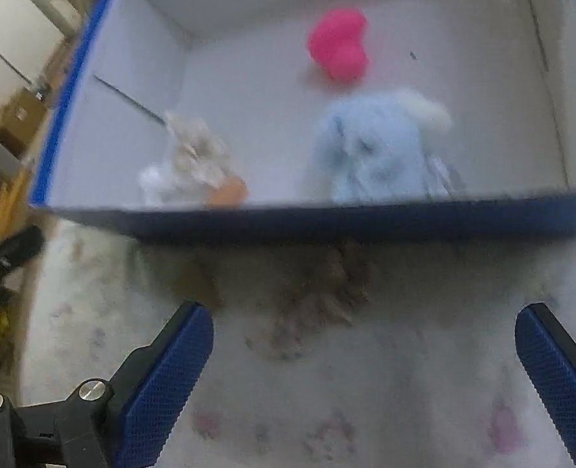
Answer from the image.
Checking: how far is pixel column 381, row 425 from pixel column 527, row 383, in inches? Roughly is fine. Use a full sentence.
The distance separating pixel column 381, row 425 and pixel column 527, row 383 is roughly 3 inches.
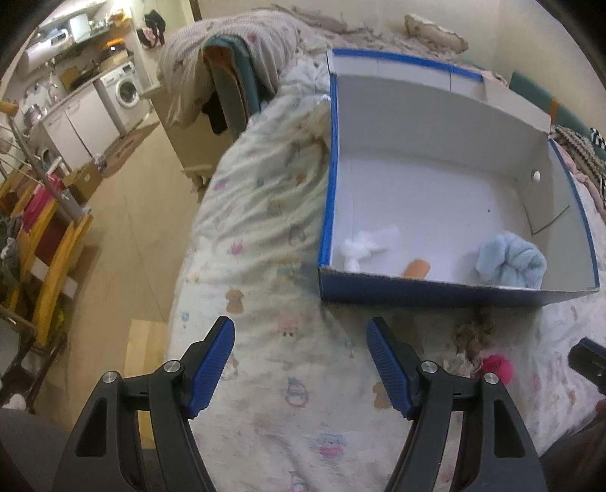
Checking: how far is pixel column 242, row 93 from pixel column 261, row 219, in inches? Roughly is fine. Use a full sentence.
The distance separating pixel column 242, row 93 and pixel column 261, row 219 is roughly 14 inches.
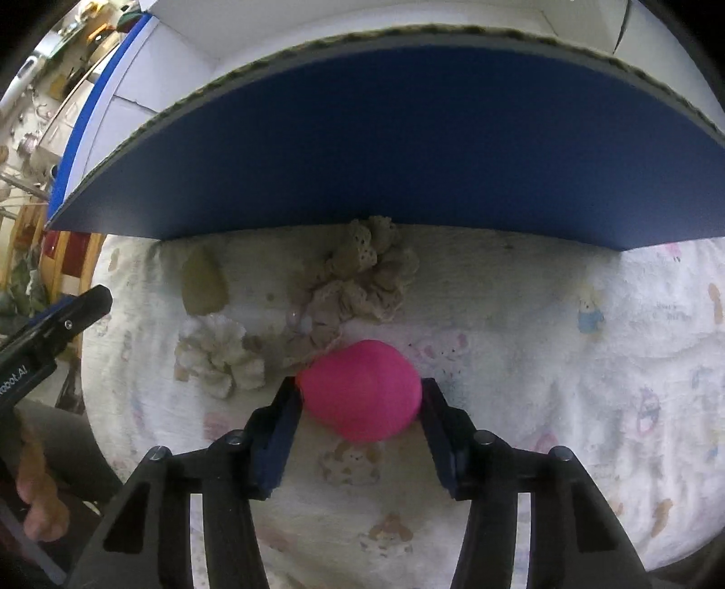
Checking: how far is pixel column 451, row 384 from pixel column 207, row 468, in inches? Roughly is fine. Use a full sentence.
The distance separating pixel column 451, row 384 and pixel column 207, row 468 is roughly 4 inches.
